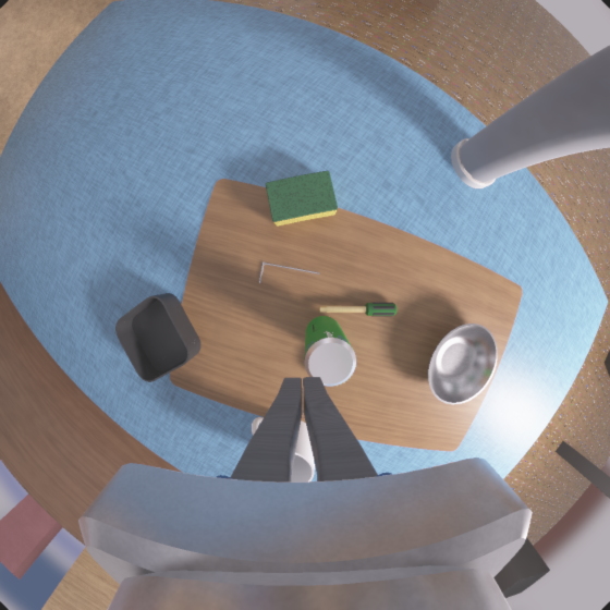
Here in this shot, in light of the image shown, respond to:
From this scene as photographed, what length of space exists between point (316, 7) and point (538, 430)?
221.3 cm

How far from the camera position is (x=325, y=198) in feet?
1.08

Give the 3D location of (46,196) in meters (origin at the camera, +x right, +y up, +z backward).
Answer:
(-0.596, 0.249, -0.362)

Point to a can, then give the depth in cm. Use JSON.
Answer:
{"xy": [328, 352], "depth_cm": 25.8}

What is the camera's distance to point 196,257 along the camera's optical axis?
0.38 m

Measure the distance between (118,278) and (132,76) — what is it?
448 millimetres

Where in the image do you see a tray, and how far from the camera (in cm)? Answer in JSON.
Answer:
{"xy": [157, 337], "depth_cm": 39.4}

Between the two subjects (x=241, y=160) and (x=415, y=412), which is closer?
(x=241, y=160)

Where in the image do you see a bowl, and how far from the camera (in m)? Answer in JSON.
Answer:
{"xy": [462, 364], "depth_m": 0.395}

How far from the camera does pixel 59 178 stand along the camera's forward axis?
1.171ft

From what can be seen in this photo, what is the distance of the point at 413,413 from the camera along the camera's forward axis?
41.1cm

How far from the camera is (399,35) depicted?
88.0 cm

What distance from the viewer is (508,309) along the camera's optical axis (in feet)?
1.26

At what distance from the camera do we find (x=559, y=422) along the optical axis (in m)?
1.19

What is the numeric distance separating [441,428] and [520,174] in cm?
51.8

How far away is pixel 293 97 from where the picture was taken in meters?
0.34

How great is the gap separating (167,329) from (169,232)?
15.8cm

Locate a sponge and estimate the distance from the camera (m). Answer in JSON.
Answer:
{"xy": [301, 197], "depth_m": 0.331}

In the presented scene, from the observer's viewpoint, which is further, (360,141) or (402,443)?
(402,443)

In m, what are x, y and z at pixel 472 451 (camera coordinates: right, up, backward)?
(0.359, -0.315, -0.428)

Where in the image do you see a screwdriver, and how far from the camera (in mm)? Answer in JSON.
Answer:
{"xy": [366, 308], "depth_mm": 370}

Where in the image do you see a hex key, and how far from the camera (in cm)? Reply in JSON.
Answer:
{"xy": [284, 267], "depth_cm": 37.8}
